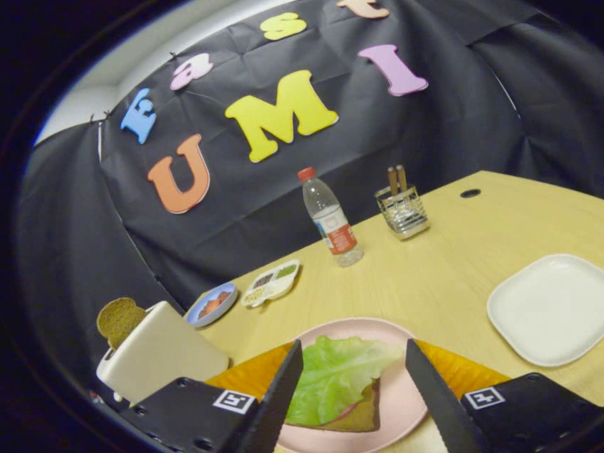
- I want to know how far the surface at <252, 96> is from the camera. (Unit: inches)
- 29.1 in.
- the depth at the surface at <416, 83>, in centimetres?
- 62.1 cm.
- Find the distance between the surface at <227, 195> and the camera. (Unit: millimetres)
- 842 mm.
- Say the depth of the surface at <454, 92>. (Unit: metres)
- 0.593 m.
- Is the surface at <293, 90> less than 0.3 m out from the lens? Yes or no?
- No.
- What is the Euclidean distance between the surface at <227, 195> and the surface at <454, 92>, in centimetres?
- 98.8 cm.
